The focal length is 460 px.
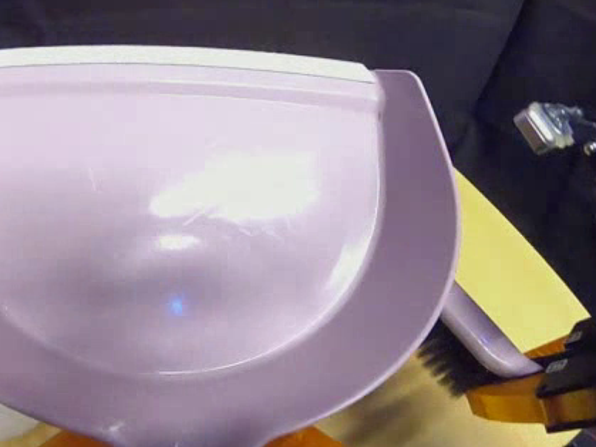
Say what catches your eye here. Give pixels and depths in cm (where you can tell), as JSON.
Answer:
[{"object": "small broom", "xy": [474, 348]}, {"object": "pale lilac dustpan", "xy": [168, 239], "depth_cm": 15.2}]

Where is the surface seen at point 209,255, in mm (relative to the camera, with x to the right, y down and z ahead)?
(-30, 13, 154)

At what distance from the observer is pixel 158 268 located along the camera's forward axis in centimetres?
14.8

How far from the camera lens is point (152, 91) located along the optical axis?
148 millimetres

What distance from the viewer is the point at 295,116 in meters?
0.166

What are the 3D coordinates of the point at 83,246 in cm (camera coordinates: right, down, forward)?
(-7.2, 0.9, 14.1)

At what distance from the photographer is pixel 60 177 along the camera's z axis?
0.140 m

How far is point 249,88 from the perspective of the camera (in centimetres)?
15.9

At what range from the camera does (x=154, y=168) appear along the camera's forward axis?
0.151 metres

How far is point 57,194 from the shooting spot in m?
0.139

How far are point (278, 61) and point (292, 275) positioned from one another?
0.293 feet

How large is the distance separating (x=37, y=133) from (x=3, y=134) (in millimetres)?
13

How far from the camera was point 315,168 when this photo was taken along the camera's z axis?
168 millimetres

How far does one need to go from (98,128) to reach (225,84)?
4.9cm

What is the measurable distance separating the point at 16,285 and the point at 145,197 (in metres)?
0.057
